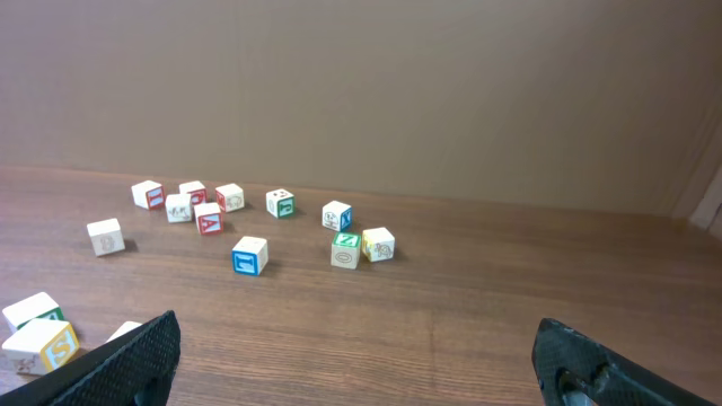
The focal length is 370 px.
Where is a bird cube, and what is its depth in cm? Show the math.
Location: (249, 254)
Edge pixels: (247, 274), (252, 237)
Apparent size = √((252 - 247)² + (274 - 237)²) = 37 px
Actual size ≈ 4.2 cm
Depth = focal length · actual size / apparent size = 370 · 4.2 / 37 = 42.0 cm
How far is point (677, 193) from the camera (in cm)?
61.1
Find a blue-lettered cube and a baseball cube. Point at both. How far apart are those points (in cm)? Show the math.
Blue-lettered cube: at (336, 210), depth ≈ 50.8 cm
Baseball cube: at (104, 230), depth ≈ 42.3 cm
Difference in the image plane ≈ 26.7 cm
Depth difference = 50.8 - 42.3 = 8.5 cm
Distance = √(difference in the image plane² + depth difference²) = √(26.7² + 8.5²) = 28.0 cm
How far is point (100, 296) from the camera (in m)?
0.37
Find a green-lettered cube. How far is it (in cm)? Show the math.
Location: (346, 241)
Edge pixels: (343, 268), (347, 233)
Apparent size = √((347 - 343)² + (268 - 233)²) = 35 px
Actual size ≈ 4.1 cm
Depth = focal length · actual size / apparent size = 370 · 4.1 / 35 = 43.3 cm
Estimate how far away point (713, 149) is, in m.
0.58
